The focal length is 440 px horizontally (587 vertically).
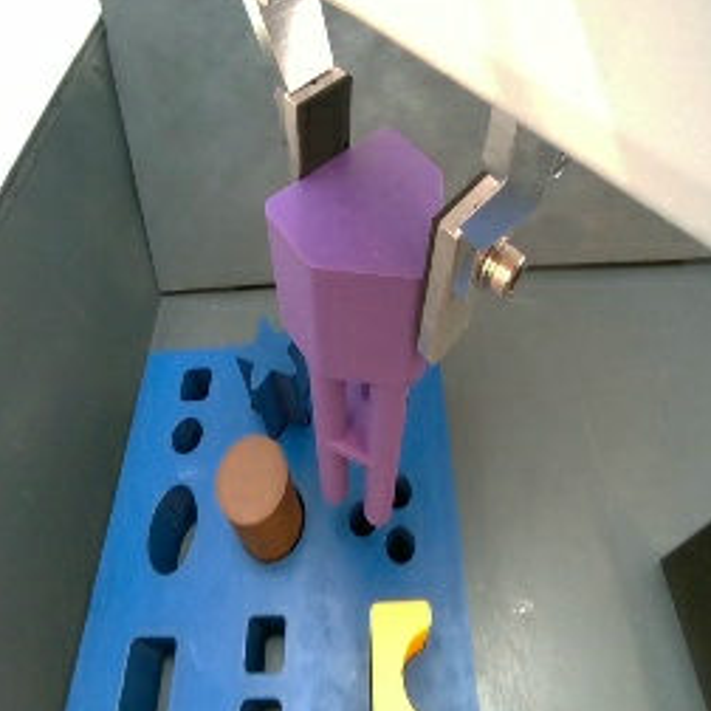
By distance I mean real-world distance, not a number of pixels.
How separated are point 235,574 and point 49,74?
0.337 metres

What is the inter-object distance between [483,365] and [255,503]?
0.761 ft

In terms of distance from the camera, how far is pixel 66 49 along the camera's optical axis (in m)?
0.374

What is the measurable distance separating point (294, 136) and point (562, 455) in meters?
0.299

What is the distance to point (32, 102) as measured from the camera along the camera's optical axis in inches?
13.23

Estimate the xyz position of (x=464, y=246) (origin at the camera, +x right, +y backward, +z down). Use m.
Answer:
(0.029, -0.118, -0.022)

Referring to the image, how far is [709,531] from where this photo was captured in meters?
0.265

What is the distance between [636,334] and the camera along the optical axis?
1.298 feet

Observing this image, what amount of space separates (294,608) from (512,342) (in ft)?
0.835

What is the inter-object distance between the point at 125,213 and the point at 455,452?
0.344 meters

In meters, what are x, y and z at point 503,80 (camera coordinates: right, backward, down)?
(0.026, -0.078, -0.037)

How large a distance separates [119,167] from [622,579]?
49.1cm

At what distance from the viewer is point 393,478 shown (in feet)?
0.698

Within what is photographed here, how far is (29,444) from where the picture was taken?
29.3cm

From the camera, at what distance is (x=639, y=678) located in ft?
0.921

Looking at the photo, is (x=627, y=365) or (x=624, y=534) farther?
(x=627, y=365)

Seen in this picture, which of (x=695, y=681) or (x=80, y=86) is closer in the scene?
(x=695, y=681)

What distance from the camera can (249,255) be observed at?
0.435 metres

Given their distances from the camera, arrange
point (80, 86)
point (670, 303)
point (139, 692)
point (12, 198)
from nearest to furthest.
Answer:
point (139, 692), point (12, 198), point (80, 86), point (670, 303)

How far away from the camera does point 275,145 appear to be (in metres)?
0.415

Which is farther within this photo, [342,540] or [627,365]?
[627,365]

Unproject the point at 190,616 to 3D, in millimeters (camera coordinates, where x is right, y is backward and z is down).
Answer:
(-100, -263, 119)

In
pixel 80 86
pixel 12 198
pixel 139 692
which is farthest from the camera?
pixel 80 86
